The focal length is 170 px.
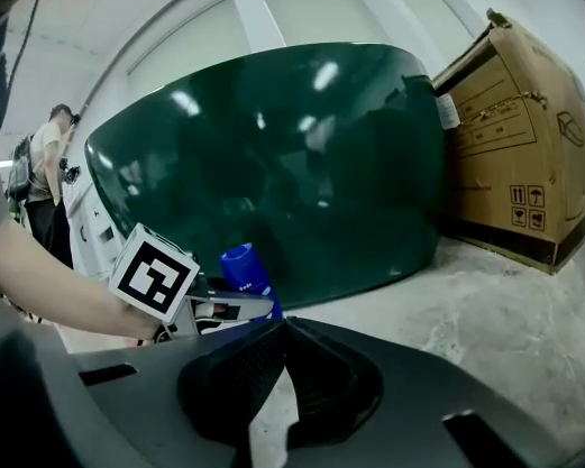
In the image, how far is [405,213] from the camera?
0.310 m

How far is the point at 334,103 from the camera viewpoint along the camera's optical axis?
24.2 cm

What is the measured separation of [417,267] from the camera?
1.167 feet

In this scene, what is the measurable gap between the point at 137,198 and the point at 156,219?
0.225 ft

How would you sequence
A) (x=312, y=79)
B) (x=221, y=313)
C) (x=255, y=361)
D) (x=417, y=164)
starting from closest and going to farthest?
1. (x=255, y=361)
2. (x=221, y=313)
3. (x=312, y=79)
4. (x=417, y=164)

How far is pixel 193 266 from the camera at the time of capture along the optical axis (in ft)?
0.486

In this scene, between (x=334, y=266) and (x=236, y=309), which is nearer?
(x=236, y=309)

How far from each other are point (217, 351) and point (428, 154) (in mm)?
435

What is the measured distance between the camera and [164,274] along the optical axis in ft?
0.431

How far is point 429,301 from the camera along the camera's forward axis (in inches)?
10.56

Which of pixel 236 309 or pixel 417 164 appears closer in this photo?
pixel 236 309

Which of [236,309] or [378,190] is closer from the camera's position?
[236,309]

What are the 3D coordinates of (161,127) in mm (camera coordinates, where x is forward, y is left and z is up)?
(246, 254, 209)

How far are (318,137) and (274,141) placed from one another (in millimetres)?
74

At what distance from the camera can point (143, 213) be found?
30.5 cm

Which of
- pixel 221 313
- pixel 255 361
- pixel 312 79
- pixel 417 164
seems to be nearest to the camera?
pixel 255 361

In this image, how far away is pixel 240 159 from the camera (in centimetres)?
27.5

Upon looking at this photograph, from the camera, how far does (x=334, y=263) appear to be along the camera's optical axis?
13.35 inches

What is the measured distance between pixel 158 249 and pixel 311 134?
272 mm

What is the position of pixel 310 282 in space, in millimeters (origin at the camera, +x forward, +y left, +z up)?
(355, -39, -104)

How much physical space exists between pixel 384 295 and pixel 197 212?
433 millimetres

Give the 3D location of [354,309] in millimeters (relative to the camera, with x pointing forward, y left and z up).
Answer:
(330, -131, -158)

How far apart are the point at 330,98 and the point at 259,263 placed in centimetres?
29.5
